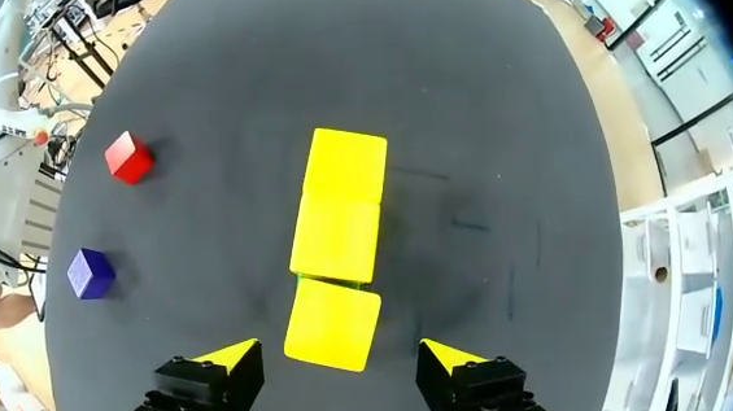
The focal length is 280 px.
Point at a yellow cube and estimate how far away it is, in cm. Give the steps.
Location: (334, 319)
Endpoints: (290, 316), (372, 335)
Span in the image = √((372 − 290)² + (335 − 316)²) = 84 px
Actual span ≈ 3.0 cm
Depth = focal length × actual span ÷ span in the image = 280 × 3.0 ÷ 84 = 10.0 cm
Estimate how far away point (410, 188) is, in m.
0.198
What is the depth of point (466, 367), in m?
0.075
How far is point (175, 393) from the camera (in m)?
0.060
